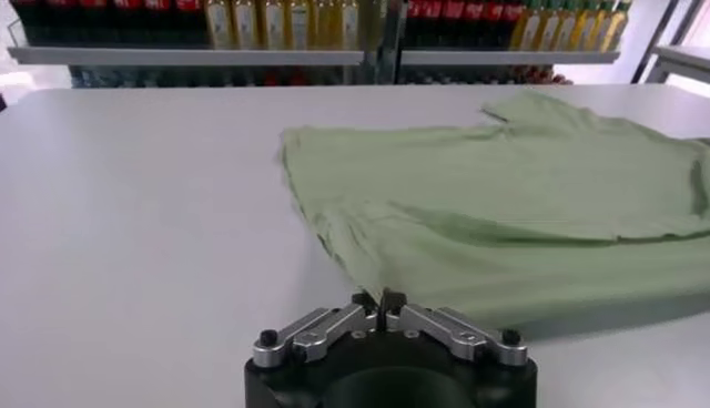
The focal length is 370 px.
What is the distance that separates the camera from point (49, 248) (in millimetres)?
276

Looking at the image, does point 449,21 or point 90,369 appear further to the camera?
point 449,21

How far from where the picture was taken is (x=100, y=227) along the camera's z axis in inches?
11.76

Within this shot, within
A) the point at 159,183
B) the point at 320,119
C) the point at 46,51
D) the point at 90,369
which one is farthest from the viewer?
the point at 46,51

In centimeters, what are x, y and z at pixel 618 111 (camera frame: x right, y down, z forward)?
(45.7, -17.1, 62.9)

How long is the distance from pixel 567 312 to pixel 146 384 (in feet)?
0.876

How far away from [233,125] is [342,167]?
17.6cm

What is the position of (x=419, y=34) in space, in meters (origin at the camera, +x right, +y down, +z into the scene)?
(0.202, -0.547, 1.139)

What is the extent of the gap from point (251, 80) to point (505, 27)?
85.4cm

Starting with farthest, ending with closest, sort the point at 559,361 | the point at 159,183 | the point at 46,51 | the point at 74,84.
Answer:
1. the point at 74,84
2. the point at 46,51
3. the point at 159,183
4. the point at 559,361

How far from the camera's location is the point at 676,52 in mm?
1132

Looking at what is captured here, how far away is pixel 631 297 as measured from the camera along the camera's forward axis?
0.874 feet

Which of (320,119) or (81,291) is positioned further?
(320,119)

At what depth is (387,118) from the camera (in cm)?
52.3

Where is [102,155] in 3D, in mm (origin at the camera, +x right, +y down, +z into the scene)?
(-269, -58, 387)

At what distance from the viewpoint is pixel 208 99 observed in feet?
1.740

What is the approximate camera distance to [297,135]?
1.432ft

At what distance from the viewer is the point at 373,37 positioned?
1033 mm

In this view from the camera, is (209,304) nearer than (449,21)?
Yes

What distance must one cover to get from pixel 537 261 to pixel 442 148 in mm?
199

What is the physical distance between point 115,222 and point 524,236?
343 millimetres

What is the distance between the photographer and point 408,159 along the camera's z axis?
1.362 feet

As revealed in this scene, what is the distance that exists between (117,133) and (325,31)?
786 mm
